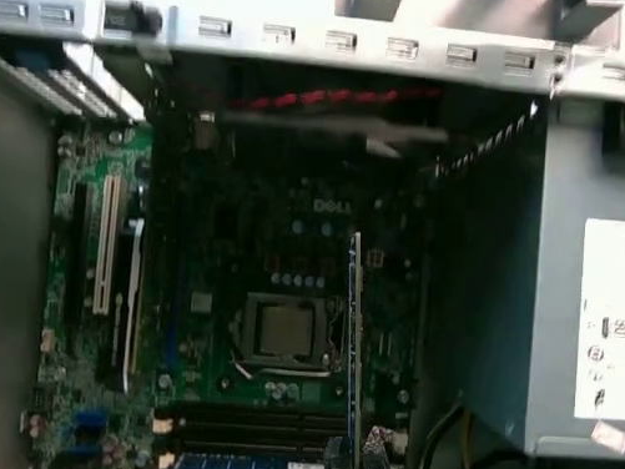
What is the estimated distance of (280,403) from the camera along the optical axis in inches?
12.61

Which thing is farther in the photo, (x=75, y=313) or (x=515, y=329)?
(x=75, y=313)

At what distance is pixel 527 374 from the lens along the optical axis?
19.1 cm

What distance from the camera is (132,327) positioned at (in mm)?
250

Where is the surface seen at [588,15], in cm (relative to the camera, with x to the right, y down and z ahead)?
(18.6, -14.8, 33.5)

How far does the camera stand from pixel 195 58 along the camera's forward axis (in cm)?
18.6

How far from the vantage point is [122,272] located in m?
0.254

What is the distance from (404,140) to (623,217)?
93mm

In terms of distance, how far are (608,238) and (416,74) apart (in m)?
0.101

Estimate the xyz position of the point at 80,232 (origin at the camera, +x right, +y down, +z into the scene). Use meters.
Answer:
(-0.147, -0.001, 0.317)

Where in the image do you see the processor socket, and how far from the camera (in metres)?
(286, 329), 0.320 metres

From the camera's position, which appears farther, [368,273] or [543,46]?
[368,273]

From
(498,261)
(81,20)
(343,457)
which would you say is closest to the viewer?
(343,457)

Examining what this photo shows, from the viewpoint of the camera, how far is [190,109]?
28.8 centimetres

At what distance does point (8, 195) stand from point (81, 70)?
3.55 inches

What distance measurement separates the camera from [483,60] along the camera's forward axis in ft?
0.598

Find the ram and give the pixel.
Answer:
(357, 333)

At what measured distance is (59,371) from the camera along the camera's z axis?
0.314 metres
